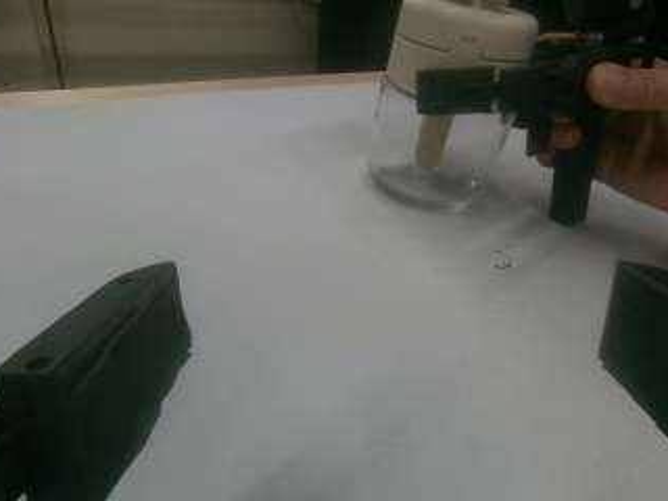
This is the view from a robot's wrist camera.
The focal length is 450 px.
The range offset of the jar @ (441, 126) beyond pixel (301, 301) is 5.3 centimeters.
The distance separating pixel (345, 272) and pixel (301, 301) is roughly 3.2 centimeters.
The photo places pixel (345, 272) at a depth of 22.5 centimeters.
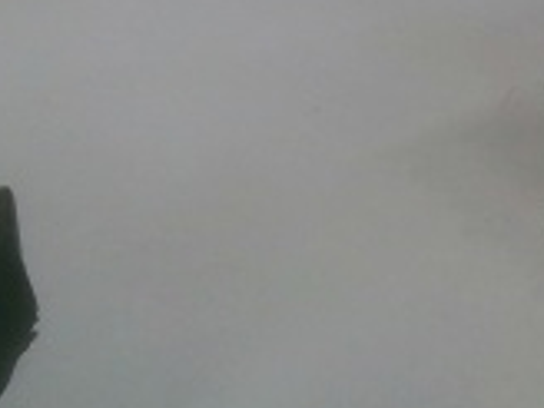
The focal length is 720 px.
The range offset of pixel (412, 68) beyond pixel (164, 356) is 17.6 centimeters.
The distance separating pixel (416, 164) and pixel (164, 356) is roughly 14.2 centimeters.
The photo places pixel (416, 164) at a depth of 28.9 centimeters.
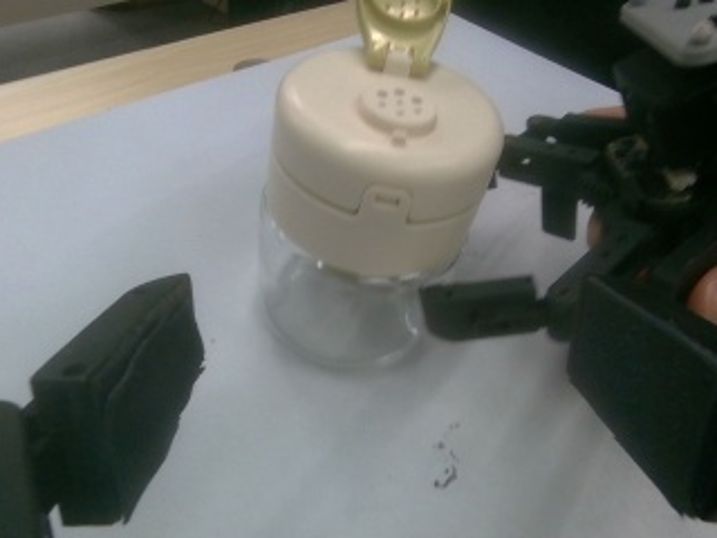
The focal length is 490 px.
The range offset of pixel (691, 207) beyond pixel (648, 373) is 8.8 centimeters.
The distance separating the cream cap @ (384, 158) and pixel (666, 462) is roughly 9.8 centimeters.
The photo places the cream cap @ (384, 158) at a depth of 14.1 centimeters.
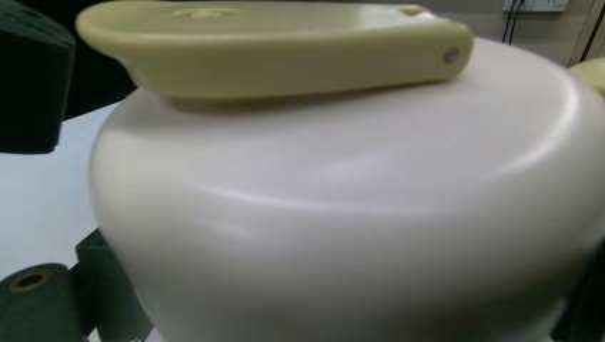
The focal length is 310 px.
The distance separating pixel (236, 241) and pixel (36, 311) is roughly 3.9 centimeters.
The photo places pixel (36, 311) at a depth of 5.3 centimeters.
